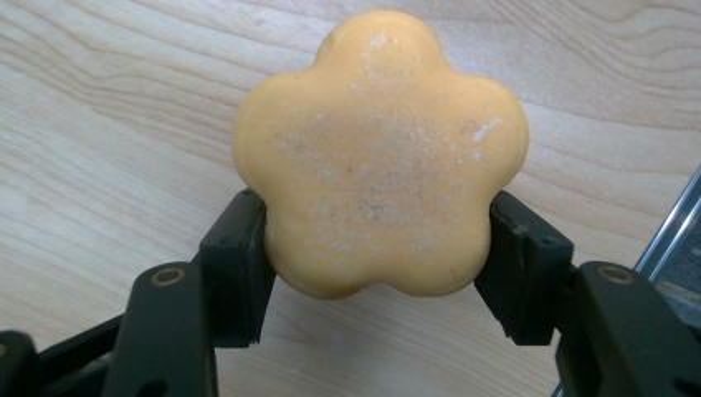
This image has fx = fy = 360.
Where in the image do you see the flower-shaped orange soap, and how far from the camera (in inches)?
(x=381, y=157), 3 inches
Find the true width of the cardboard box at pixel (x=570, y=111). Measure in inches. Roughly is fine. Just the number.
cardboard box not visible
